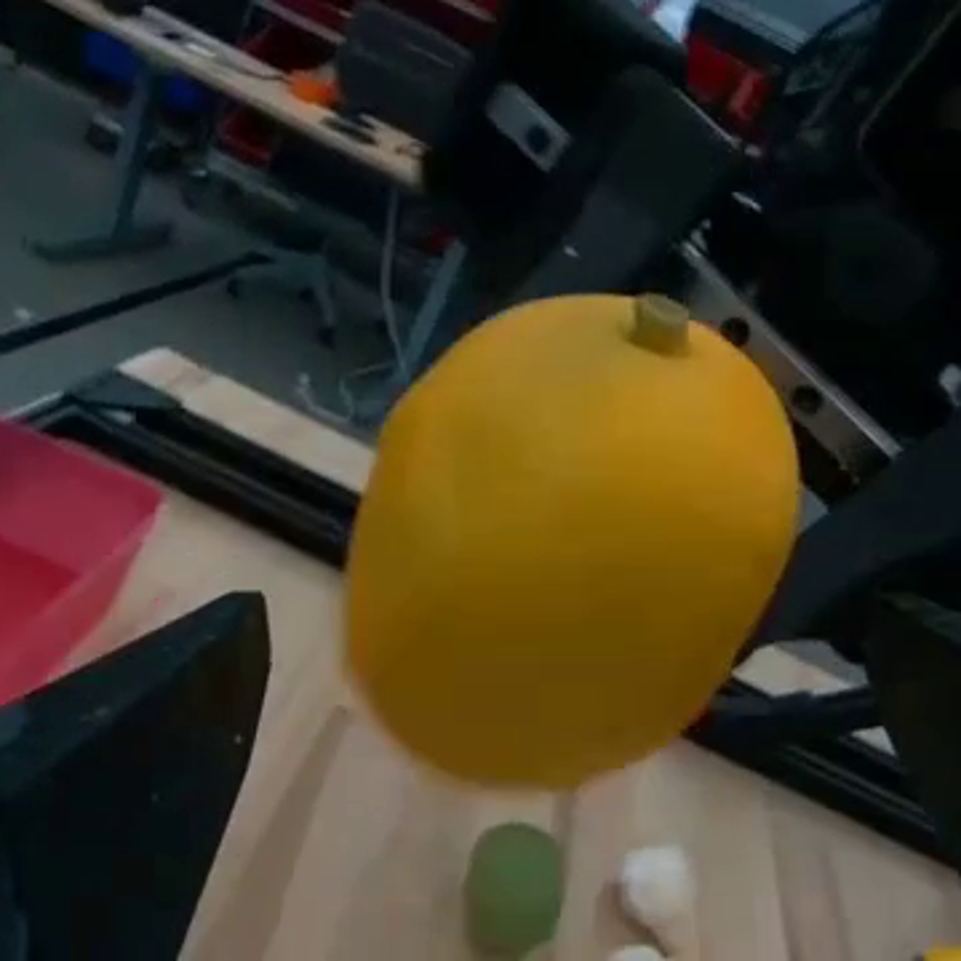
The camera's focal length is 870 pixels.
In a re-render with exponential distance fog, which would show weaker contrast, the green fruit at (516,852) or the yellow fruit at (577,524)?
The green fruit
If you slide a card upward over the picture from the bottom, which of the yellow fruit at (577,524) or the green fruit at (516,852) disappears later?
The yellow fruit
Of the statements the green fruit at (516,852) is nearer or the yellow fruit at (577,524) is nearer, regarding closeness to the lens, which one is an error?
The green fruit is nearer
